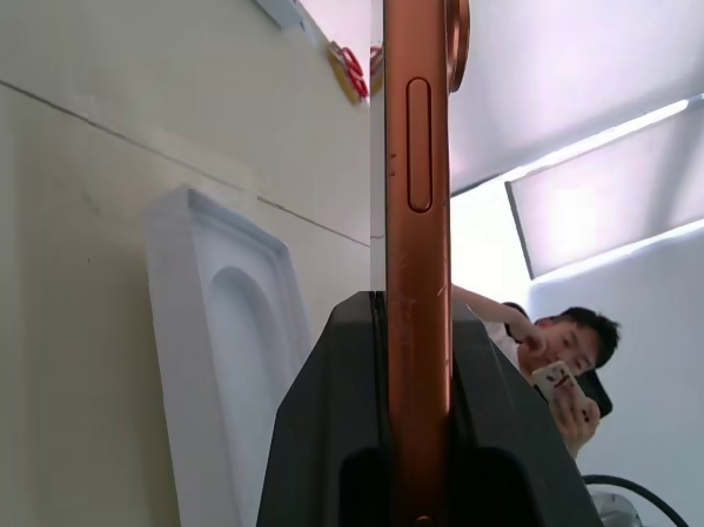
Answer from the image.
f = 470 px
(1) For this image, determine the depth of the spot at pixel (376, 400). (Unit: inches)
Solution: Estimated at 2.5 in.
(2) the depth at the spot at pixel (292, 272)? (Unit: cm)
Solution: Roughly 28.4 cm.
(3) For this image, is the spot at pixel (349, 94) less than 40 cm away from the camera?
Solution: No
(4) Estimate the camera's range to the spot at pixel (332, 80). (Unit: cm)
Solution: That's 68.4 cm.
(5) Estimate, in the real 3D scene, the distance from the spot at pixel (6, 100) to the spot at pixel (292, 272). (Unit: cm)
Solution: Just about 16.1 cm.
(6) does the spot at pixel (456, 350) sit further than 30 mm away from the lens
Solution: Yes
